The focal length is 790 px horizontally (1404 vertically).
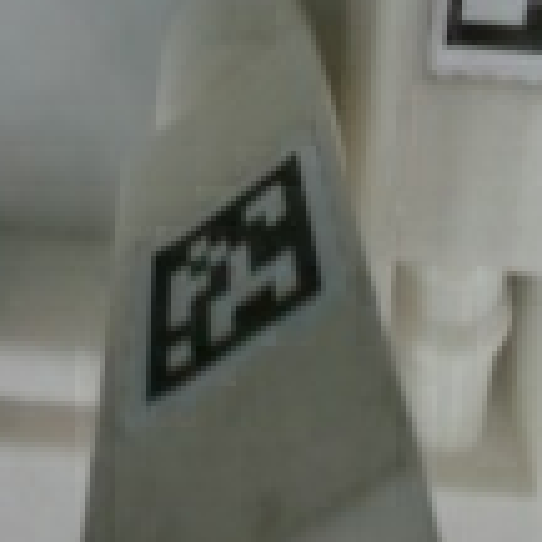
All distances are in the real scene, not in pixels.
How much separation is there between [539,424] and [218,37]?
7.1 centimetres

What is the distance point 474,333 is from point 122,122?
2.72 inches

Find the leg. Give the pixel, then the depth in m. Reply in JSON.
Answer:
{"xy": [263, 378], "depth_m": 0.076}

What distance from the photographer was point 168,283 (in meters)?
0.094

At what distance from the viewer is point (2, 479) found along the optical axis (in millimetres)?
145

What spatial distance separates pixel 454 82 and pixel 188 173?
0.047 meters

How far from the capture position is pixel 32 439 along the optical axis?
14.3cm

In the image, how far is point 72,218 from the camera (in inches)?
6.10

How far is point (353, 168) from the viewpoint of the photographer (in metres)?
0.136

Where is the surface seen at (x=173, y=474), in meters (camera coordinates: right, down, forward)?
(-0.009, 0.011, 0.075)

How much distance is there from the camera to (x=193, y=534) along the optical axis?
69 millimetres

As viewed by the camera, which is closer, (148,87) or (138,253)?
(138,253)

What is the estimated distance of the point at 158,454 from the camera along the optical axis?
0.077 meters

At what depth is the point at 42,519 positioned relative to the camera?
14.8 centimetres

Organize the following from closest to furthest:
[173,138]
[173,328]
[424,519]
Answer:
[424,519]
[173,328]
[173,138]

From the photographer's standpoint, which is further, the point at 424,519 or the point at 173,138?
the point at 173,138

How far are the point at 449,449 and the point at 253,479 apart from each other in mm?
94

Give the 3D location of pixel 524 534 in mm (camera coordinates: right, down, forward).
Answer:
(47, 27, 155)
